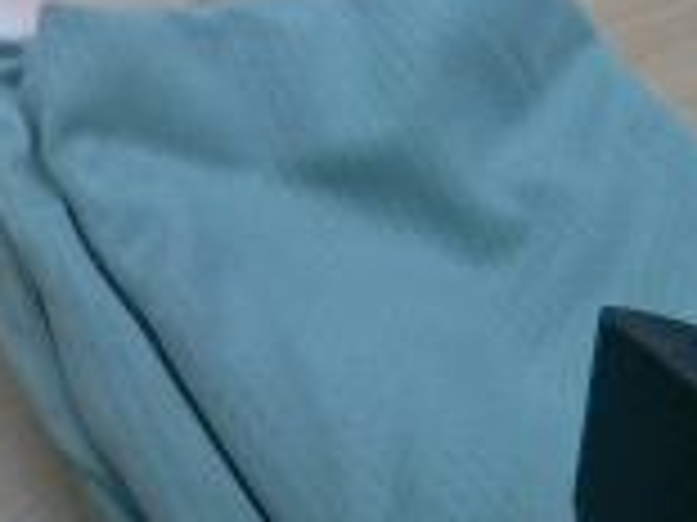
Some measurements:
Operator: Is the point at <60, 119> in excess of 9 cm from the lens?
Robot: Yes.
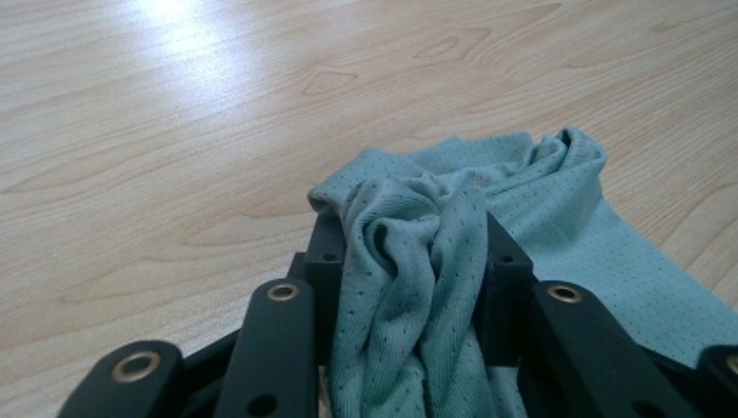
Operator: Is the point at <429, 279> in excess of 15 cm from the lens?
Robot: No.
